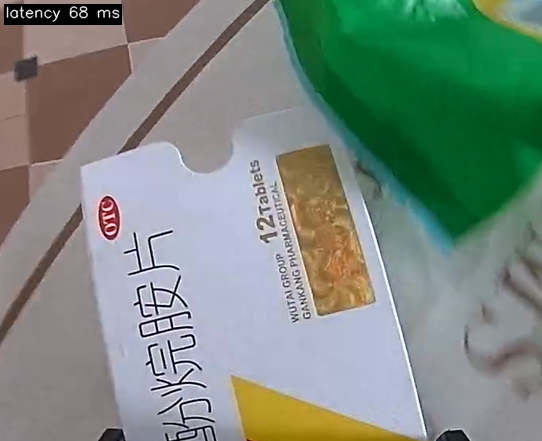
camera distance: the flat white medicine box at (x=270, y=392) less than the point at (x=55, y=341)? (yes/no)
yes
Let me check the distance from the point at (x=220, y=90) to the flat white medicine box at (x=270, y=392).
10.1 centimeters
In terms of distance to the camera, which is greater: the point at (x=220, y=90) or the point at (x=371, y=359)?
the point at (x=220, y=90)
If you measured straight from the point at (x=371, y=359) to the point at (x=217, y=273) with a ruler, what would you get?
4.5 centimeters
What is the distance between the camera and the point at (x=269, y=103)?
15.6 centimeters
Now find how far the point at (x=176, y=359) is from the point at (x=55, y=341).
6.4 centimeters
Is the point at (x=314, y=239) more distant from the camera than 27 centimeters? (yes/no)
no
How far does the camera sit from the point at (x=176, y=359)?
11.6 centimeters
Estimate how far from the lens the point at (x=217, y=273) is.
12.5 centimeters
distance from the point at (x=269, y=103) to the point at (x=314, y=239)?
5.4 centimeters
